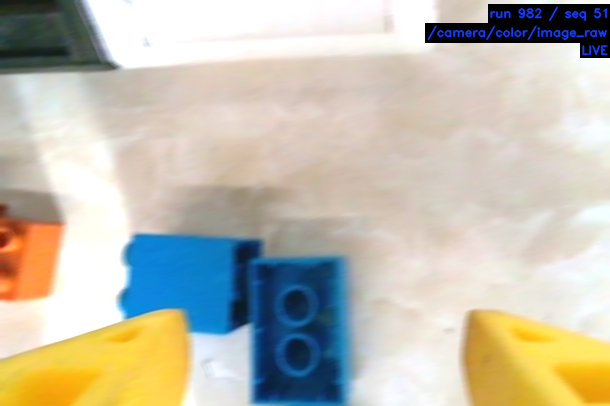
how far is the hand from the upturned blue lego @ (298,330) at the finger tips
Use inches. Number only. 3.3
